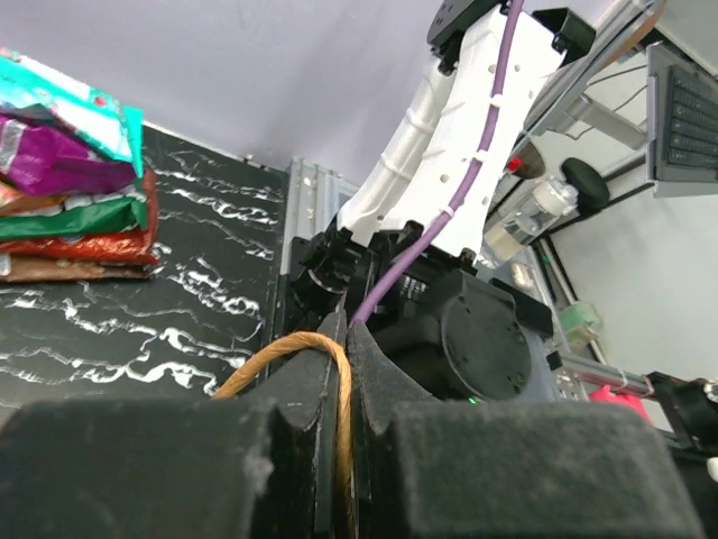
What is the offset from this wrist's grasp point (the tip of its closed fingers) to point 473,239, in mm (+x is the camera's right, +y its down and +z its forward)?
(87, -42, 155)

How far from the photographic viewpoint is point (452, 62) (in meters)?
0.378

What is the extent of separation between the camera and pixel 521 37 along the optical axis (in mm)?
307

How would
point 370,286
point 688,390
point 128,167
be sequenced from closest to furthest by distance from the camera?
point 370,286 → point 128,167 → point 688,390

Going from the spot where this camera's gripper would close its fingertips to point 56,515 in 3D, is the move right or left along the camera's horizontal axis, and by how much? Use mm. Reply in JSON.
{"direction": "left", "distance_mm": 18}

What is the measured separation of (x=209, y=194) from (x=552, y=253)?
2.462m

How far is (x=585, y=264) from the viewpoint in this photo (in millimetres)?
2434

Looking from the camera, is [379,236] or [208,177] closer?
[379,236]

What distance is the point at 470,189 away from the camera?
301 millimetres

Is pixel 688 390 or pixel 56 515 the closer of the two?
pixel 56 515

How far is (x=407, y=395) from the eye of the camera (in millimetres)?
81

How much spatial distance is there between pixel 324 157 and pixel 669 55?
50.4 centimetres

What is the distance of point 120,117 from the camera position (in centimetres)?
47.5

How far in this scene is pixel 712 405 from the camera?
77.1 cm

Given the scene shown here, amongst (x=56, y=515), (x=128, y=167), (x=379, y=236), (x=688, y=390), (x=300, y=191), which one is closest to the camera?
(x=56, y=515)

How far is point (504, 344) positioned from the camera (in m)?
0.214

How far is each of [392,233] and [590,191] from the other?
2.045 m

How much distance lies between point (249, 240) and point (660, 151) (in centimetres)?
55.5

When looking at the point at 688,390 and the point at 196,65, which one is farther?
the point at 688,390

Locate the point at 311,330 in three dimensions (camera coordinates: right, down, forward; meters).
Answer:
(-0.048, 0.071, 0.541)

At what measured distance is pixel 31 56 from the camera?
0.607 m

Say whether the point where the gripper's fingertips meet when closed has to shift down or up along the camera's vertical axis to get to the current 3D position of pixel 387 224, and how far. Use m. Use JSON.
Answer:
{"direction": "up", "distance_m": 0.054}

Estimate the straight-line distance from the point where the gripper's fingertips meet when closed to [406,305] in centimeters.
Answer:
11.8

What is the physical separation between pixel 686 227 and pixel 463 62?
222.4 cm

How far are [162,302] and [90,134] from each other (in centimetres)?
18.4

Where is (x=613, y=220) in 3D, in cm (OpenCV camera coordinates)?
(141.5, -28.0, 235.0)

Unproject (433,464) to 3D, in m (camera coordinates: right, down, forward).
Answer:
(0.006, 0.013, 0.030)
